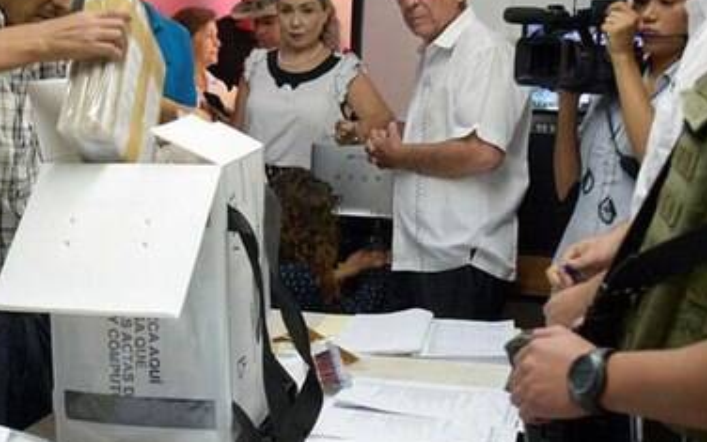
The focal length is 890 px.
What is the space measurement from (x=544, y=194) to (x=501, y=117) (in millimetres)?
652

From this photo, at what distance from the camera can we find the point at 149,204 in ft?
3.37

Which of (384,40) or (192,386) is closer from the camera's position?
(192,386)

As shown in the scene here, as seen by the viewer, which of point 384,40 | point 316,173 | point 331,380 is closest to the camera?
point 331,380

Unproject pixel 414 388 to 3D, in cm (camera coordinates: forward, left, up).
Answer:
(147, -10, -28)

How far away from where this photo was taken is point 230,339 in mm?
1122

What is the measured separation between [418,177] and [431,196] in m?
0.07

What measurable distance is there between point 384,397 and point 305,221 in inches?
33.5

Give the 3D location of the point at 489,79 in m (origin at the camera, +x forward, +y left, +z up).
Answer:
(2.45, -0.38, 0.39)

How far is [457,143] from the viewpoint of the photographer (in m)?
2.46

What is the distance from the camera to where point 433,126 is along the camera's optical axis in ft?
8.37

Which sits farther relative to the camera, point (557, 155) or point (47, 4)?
point (557, 155)

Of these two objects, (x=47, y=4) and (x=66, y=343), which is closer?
(x=66, y=343)

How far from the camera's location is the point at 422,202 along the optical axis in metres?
2.55

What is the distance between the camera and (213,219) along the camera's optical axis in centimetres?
106

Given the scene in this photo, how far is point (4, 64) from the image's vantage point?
4.04 feet

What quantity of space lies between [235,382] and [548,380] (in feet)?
1.54

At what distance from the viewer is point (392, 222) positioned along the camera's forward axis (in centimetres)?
276

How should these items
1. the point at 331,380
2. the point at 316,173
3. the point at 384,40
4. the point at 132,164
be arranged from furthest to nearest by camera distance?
the point at 384,40, the point at 316,173, the point at 331,380, the point at 132,164

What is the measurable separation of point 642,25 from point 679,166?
4.24ft

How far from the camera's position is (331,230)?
2.24 m

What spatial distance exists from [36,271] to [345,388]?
0.61 m

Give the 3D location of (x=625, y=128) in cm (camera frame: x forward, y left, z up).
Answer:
(202, -62, 21)
